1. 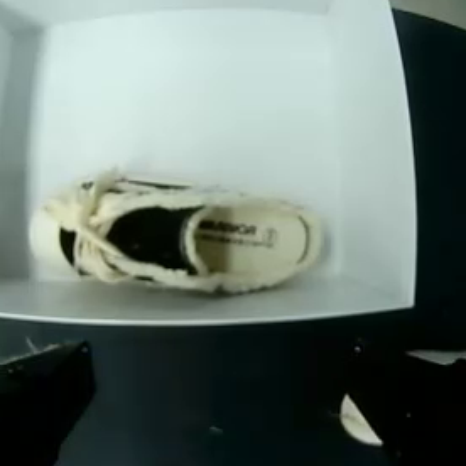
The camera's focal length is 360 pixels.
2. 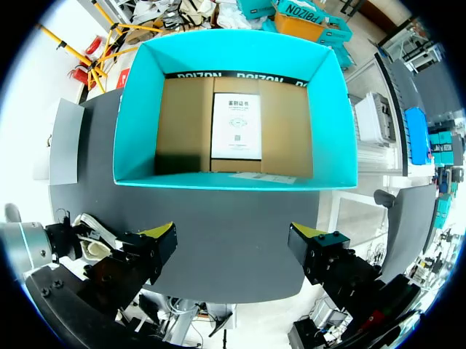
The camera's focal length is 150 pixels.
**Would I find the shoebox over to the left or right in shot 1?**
left

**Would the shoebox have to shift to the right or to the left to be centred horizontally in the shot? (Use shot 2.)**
right

